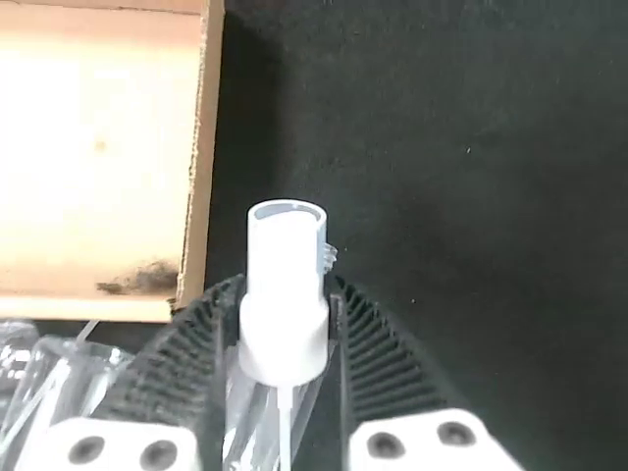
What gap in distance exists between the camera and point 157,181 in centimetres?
20.4

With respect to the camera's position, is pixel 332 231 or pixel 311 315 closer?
pixel 311 315

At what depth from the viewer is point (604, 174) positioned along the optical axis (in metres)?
0.211

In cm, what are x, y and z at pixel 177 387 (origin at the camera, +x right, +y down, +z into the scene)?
(-2.6, 3.1, 8.9)

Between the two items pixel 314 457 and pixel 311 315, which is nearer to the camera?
pixel 311 315

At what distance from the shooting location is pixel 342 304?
118mm

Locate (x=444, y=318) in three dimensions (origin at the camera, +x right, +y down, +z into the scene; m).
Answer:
(0.061, 0.039, 0.199)

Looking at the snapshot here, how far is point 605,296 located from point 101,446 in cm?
21.2

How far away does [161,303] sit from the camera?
14.4 centimetres

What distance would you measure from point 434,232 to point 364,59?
90 millimetres

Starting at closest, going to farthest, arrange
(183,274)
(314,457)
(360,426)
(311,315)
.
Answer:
(360,426) → (311,315) → (183,274) → (314,457)

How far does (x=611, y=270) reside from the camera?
0.669 feet

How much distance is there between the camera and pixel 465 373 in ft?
0.641

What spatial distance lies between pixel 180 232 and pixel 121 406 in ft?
0.400

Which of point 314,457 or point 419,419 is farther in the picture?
point 314,457

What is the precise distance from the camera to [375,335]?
0.349 feet

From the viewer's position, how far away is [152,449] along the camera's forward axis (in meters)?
0.075

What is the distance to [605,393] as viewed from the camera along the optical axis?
0.641ft

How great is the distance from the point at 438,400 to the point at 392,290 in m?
0.114

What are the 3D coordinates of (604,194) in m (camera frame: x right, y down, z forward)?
(0.139, -0.017, 0.209)

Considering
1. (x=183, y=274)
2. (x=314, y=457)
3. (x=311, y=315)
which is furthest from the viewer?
(x=314, y=457)

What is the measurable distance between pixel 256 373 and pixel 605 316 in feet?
0.550

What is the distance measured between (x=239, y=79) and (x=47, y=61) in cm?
9.2
